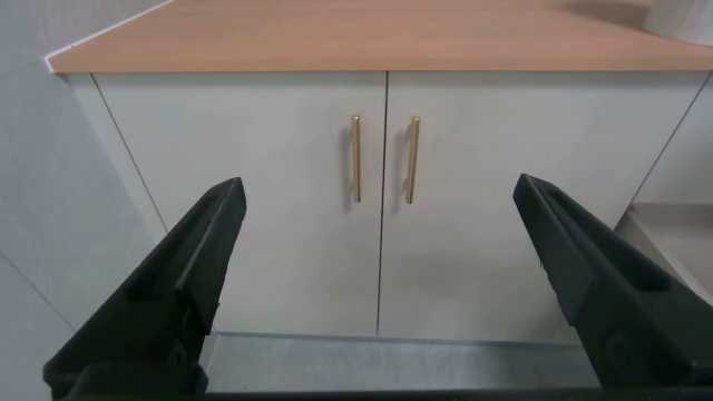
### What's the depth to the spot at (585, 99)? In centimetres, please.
47.3 cm.

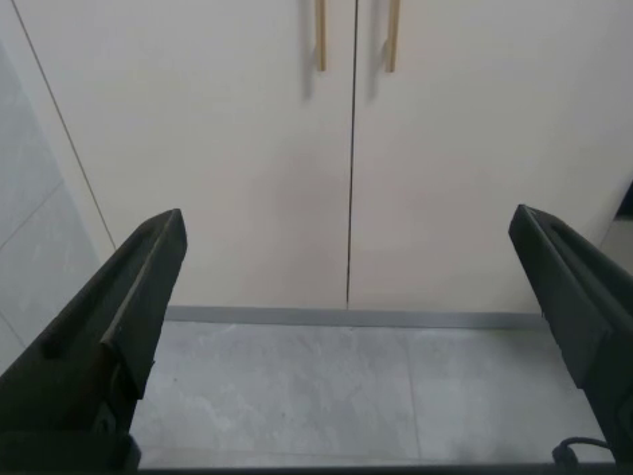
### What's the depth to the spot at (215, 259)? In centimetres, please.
76.2 cm.

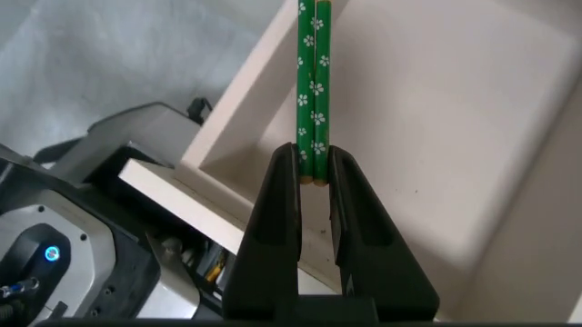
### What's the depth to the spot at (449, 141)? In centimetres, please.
39.1 cm.

